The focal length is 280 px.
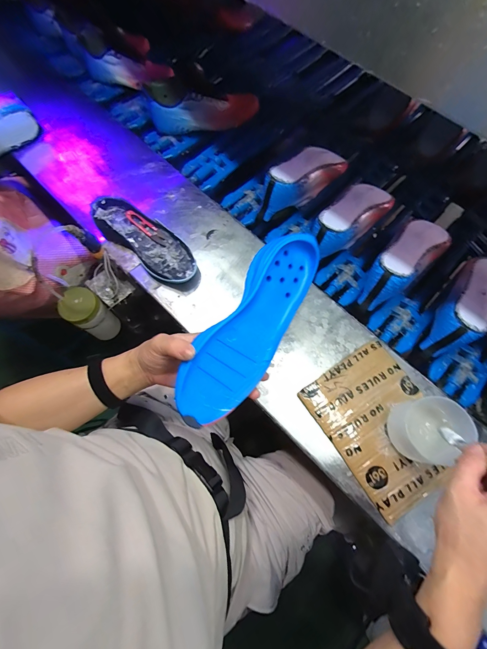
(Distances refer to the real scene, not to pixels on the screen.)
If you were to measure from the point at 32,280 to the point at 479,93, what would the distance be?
0.878 m

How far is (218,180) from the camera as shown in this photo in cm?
70.2

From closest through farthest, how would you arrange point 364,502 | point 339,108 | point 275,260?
point 275,260 → point 364,502 → point 339,108

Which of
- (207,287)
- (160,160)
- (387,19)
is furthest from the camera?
(160,160)

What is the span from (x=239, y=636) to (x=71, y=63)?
201.6 cm

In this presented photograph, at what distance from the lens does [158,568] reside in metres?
0.228

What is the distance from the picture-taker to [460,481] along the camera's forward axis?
273 millimetres

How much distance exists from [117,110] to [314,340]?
2.723 ft

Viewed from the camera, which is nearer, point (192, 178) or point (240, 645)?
point (192, 178)

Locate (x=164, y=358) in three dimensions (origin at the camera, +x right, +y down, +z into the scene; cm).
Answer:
(-10.0, 4.4, 36.0)

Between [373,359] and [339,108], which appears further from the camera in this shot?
[339,108]

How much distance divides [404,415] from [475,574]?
22.4 centimetres

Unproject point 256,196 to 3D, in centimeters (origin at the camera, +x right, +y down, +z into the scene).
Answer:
(3.2, -30.2, 66.7)

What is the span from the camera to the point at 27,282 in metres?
0.715

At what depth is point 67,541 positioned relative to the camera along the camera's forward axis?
195mm

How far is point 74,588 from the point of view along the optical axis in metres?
0.177

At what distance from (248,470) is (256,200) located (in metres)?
0.593

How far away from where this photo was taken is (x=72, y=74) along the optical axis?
0.889 meters

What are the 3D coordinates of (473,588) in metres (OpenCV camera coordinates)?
(0.199, 0.228, 0.235)

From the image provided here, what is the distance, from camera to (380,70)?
28.0 cm

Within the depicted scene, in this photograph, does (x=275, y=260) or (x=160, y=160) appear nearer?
(x=275, y=260)

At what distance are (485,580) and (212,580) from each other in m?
0.246

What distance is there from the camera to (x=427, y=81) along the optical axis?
0.850ft
